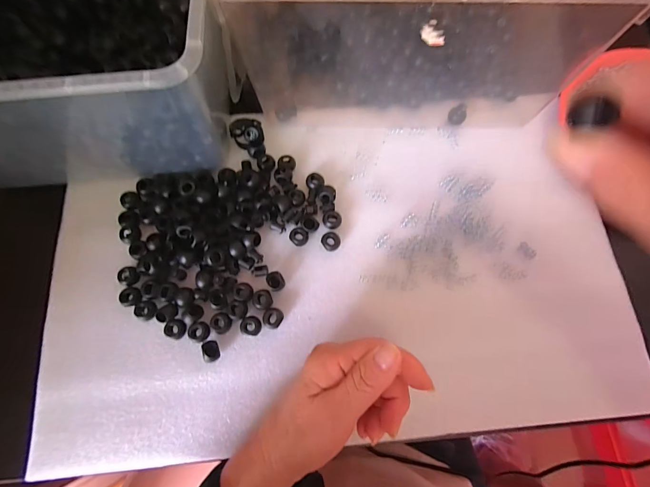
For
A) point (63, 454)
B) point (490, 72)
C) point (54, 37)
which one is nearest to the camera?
point (63, 454)

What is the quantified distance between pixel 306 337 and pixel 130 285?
163mm

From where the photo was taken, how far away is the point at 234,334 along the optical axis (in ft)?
0.95

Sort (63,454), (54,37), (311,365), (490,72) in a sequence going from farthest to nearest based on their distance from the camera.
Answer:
(490,72)
(54,37)
(63,454)
(311,365)

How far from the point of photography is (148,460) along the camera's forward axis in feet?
0.87

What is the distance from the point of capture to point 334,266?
0.30 meters

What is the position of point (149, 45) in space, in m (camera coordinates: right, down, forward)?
(-0.136, -0.154, 0.262)

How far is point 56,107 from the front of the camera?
209mm

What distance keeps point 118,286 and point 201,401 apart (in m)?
0.12

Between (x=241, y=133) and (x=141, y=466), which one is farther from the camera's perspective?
(x=241, y=133)

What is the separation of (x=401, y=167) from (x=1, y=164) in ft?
1.13

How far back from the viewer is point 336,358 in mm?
219

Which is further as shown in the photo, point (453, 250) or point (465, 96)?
point (465, 96)

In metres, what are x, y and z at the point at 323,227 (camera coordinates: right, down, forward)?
(-0.001, -0.015, 0.311)

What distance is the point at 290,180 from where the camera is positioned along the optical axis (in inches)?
12.71

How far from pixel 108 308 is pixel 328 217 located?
208 mm

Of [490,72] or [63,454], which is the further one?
[490,72]

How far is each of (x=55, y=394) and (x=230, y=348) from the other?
147 mm

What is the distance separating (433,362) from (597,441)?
0.99m

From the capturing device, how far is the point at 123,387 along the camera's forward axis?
0.28 meters

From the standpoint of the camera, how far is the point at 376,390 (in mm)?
203

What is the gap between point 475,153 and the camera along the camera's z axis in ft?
1.09

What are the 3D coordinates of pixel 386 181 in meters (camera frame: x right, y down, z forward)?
(0.061, -0.061, 0.327)
